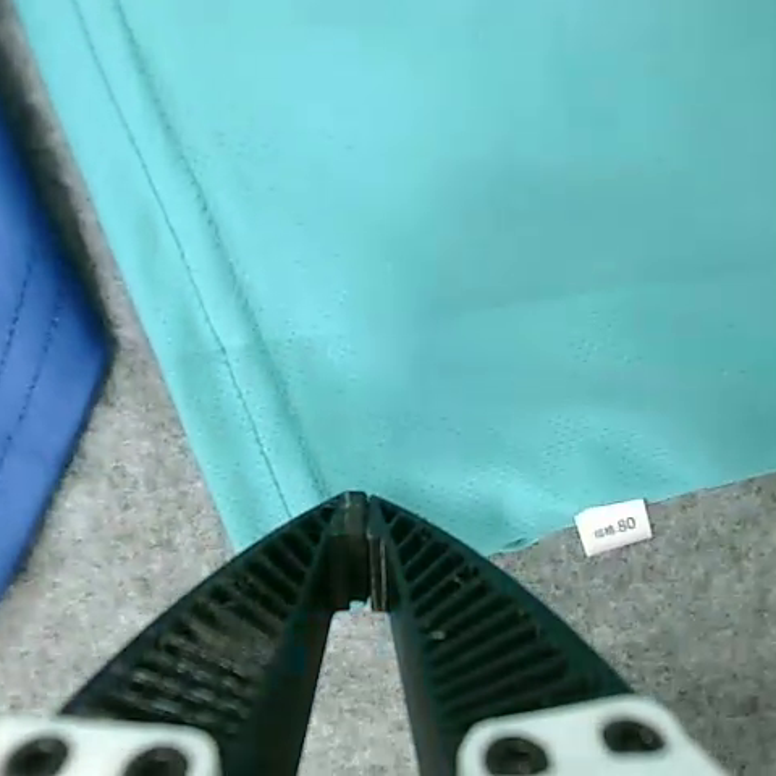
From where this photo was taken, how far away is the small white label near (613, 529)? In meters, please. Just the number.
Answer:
0.16
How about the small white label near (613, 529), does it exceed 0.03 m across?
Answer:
no
